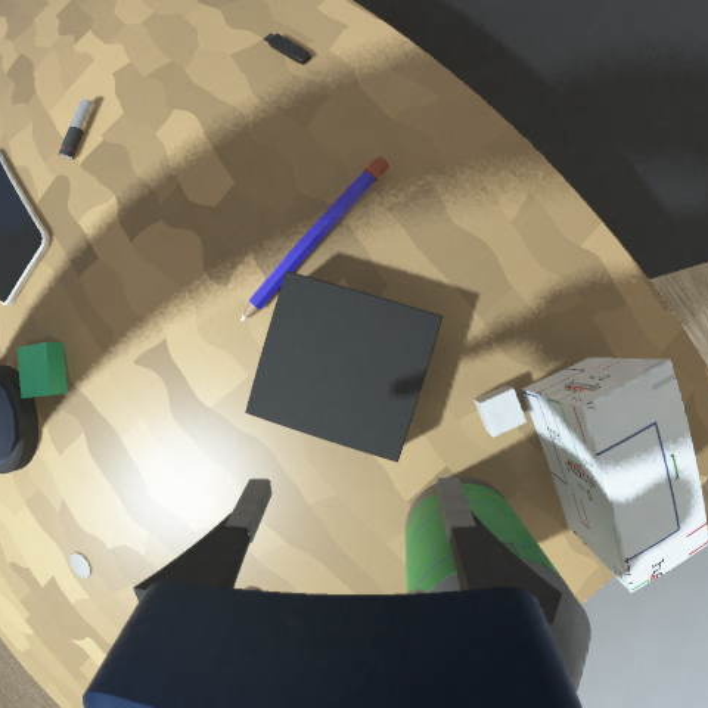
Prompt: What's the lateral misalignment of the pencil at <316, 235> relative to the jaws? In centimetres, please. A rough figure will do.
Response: To be in line with the pencil at <316, 235>, the fingertips should slide 3 cm to the left.

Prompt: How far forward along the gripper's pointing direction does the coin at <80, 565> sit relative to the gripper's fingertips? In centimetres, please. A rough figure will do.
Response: To be level with the coin at <80, 565>, the gripper must still advance 8 cm.

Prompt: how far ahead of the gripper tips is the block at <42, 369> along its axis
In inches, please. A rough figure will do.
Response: The forward distance from the fingertips along the gripper's axis to the block at <42, 369> is 4 in.

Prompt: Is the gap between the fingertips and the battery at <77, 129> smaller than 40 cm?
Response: Yes

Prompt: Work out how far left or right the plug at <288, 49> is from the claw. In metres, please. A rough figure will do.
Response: The lateral shift required before the jaws line up with the plug at <288, 49> is 0.05 m to the left.

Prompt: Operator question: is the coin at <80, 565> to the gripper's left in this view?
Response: Yes

